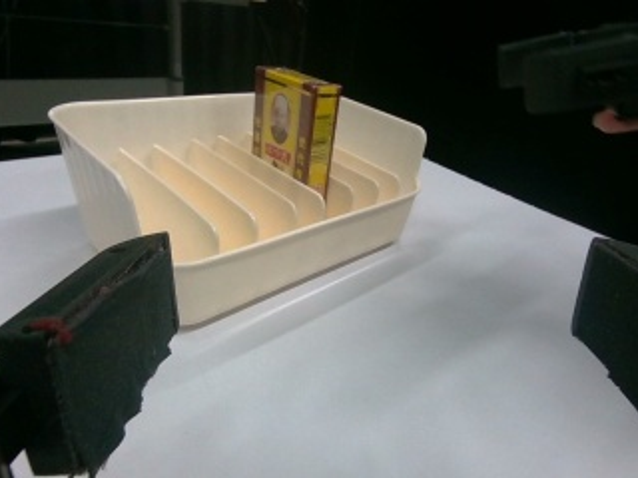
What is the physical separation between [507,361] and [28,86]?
1.793 metres

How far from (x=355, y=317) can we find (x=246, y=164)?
0.453 ft

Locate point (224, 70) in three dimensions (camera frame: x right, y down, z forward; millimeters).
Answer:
(-516, -922, 2385)

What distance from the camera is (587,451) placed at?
0.690 ft

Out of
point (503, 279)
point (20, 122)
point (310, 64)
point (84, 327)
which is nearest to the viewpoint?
point (84, 327)

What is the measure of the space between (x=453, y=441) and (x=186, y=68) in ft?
7.824

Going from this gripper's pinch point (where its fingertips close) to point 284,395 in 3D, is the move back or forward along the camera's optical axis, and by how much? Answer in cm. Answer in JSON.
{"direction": "forward", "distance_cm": 10.5}

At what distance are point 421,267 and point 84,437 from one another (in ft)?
0.974

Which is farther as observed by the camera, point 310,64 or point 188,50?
point 188,50

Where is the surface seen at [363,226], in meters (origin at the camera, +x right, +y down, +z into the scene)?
(0.032, -0.009, 0.306)

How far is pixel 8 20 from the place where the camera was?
1530 millimetres

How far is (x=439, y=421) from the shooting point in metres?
0.215

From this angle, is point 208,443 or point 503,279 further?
point 503,279

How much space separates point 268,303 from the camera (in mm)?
276

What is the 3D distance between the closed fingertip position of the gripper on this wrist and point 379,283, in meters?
0.201

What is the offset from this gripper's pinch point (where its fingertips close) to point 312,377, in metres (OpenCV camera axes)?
(-0.017, 0.066, 0.117)

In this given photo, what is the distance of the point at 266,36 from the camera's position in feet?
7.127

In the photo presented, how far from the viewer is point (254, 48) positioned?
240.7 centimetres

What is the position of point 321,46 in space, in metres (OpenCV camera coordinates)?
(0.010, -0.601, 1.351)

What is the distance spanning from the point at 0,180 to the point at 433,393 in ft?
1.245

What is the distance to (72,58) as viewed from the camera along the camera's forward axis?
1711 millimetres

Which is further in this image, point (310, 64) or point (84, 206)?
point (310, 64)

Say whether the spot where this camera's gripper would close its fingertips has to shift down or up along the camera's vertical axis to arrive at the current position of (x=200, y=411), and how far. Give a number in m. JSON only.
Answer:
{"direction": "down", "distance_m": 0.073}

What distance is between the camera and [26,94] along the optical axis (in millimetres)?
1530

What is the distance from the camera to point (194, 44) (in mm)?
2212

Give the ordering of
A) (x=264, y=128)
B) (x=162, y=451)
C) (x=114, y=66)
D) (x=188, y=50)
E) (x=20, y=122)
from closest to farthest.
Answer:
(x=162, y=451) → (x=264, y=128) → (x=20, y=122) → (x=114, y=66) → (x=188, y=50)

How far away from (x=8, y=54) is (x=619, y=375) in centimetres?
201.1
